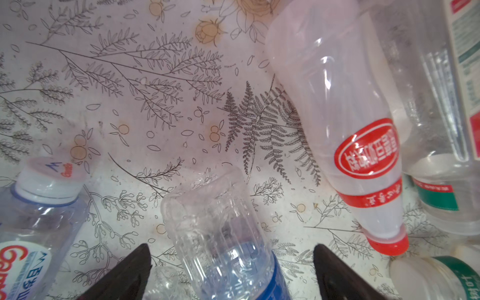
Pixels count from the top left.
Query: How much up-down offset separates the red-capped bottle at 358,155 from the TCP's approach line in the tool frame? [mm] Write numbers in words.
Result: up by thirty-nine millimetres
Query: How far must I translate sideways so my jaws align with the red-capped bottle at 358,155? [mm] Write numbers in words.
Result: right by eighty-four millimetres
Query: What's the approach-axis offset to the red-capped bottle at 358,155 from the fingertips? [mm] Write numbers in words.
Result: thirty-seven millimetres
